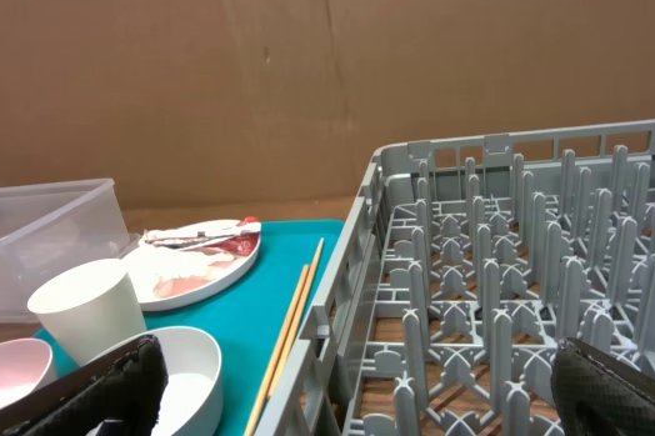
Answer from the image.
the grey dish rack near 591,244 forward offset from the fingertips along the gripper's pointing direction (cm)	25.5
the cup vs the bowl near 11,371 gripper proximity	cup
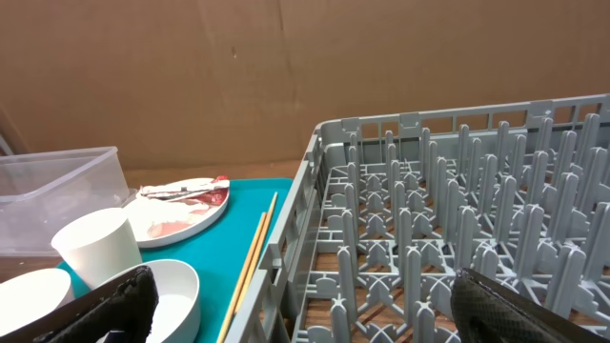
the teal tray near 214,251 forward offset from the fingertips along the gripper's pointing direction (cm)	25.8
the cup near 93,243 vs the bowl near 36,292 gripper proximity	cup
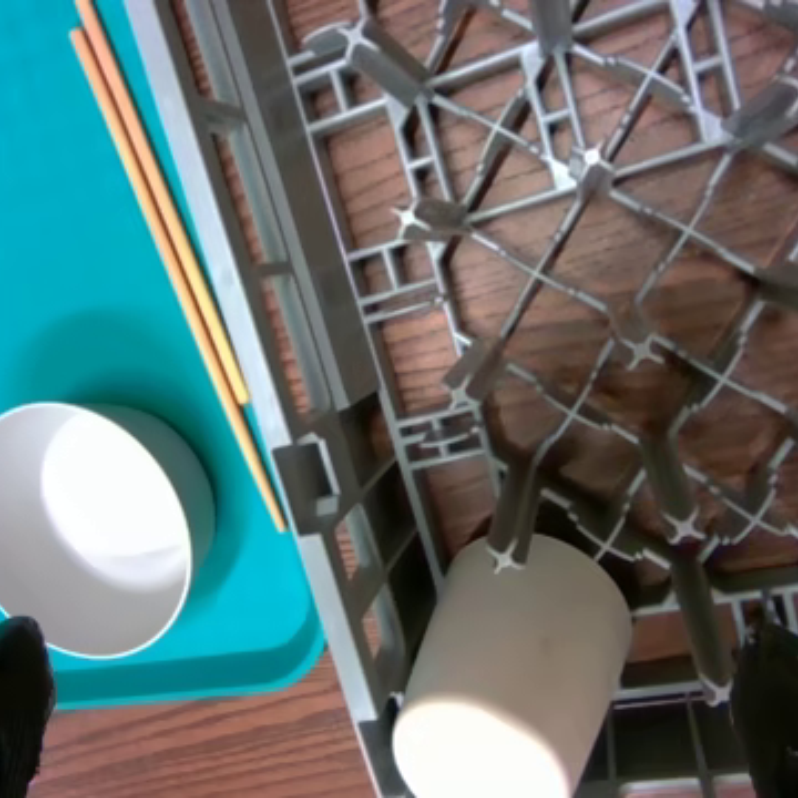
the teal tray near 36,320 forward offset from the fingertips along the gripper's pointing direction (cm)	26.3
the cup near 87,513 vs the grey dish rack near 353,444 gripper proximity	grey dish rack
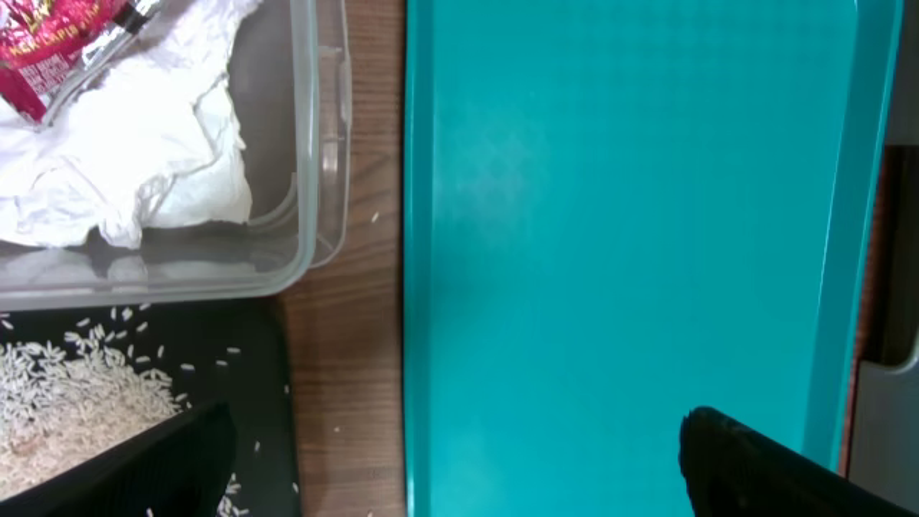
the teal tray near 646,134 forward offset from the fingertips along the gripper's pointing direction (cm)	21.9
